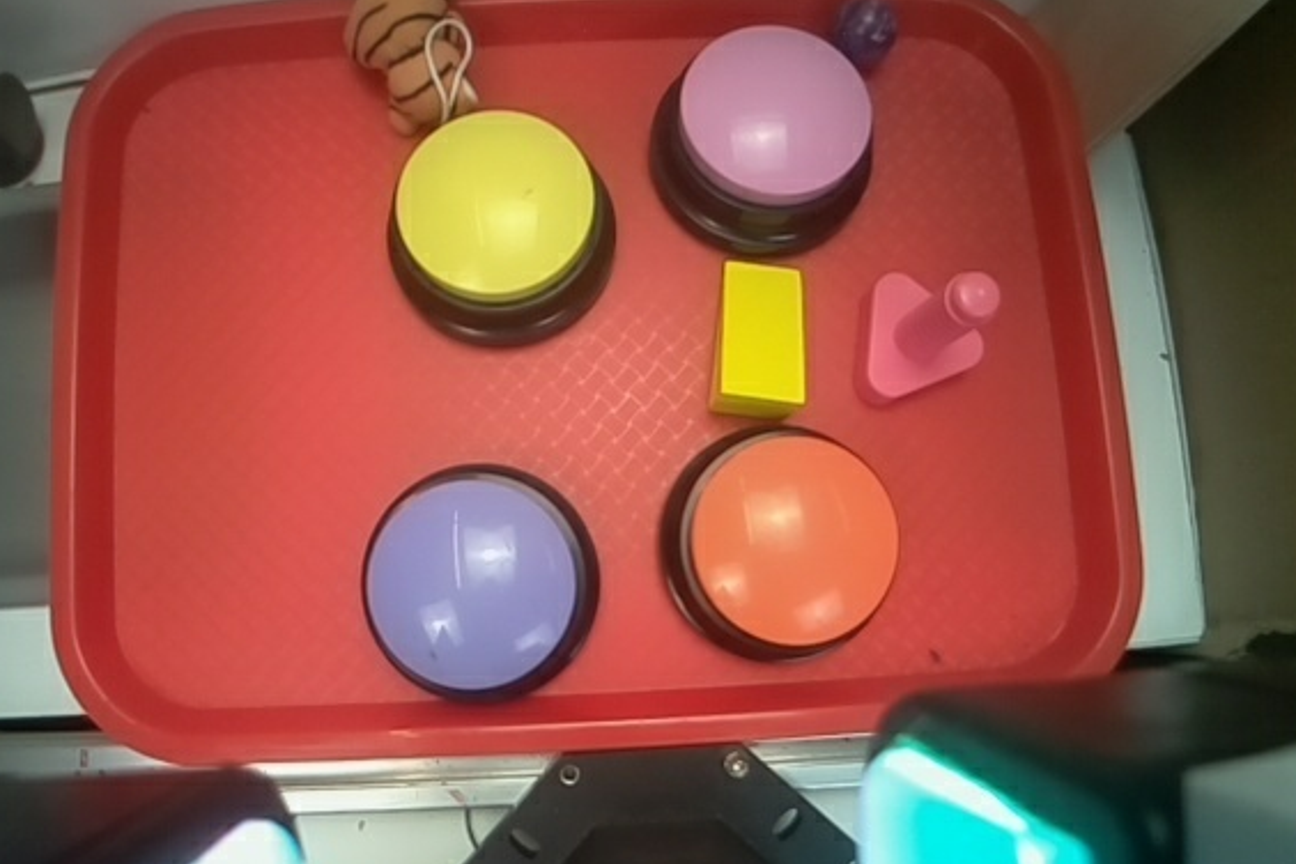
Check whether the width of the pink button @ (764, 134) is under 100mm.
(A) Yes (B) No
Answer:
A
How wide does the hand have to open to take the orange button @ (784, 541)?
(A) 120mm (B) 194mm (C) 74mm
Answer:
C
In the actual world, the yellow button @ (499, 221) is how far from the purple button @ (479, 584)?
(A) 66mm (B) 122mm (C) 417mm (D) 226mm
Answer:
B
What's the z-distance of the yellow wedge block @ (759, 336) from the camera?
(A) 271mm (B) 432mm (C) 687mm
Answer:
A
Distance of the orange button @ (784, 541) from the lens?
(A) 64mm (B) 126mm (C) 32mm (D) 251mm
Answer:
D
How far into the scene is the purple button @ (479, 584), counting from the camera?
(A) 137mm (B) 246mm
Answer:
B
